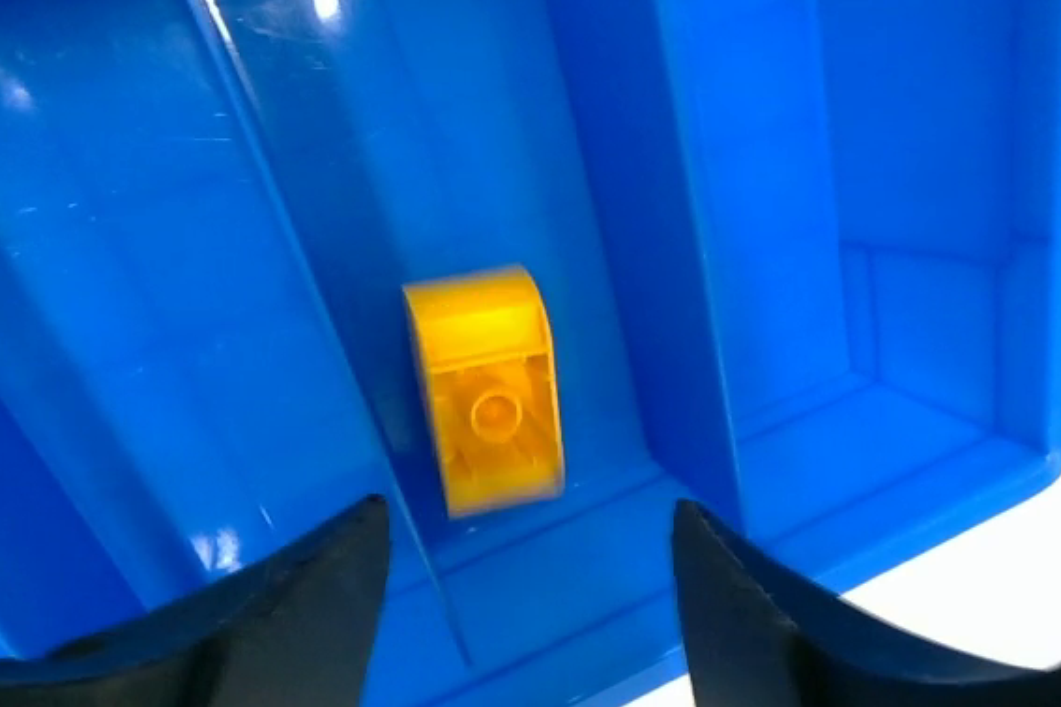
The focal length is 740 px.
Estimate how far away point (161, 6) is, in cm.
16.3
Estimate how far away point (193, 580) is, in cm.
21.3
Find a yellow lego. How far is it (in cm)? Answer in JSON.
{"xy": [483, 331], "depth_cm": 18.0}
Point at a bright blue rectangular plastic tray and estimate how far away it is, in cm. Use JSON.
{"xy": [794, 202], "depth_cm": 23.5}
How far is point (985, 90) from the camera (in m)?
0.175
